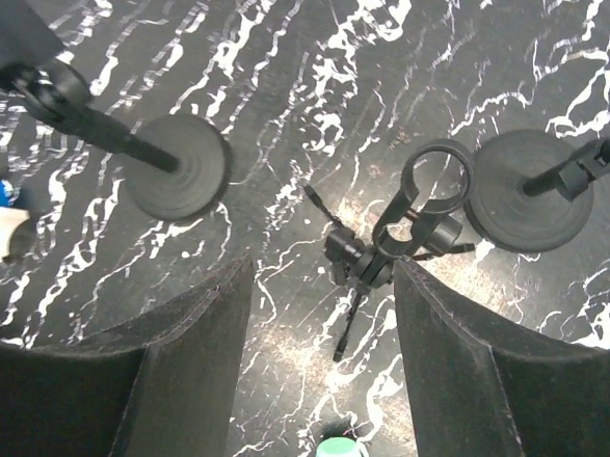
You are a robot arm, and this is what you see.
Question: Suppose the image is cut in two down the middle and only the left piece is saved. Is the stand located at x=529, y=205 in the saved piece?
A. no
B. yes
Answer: A

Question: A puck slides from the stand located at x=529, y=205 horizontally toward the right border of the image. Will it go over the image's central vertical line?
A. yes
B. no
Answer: B

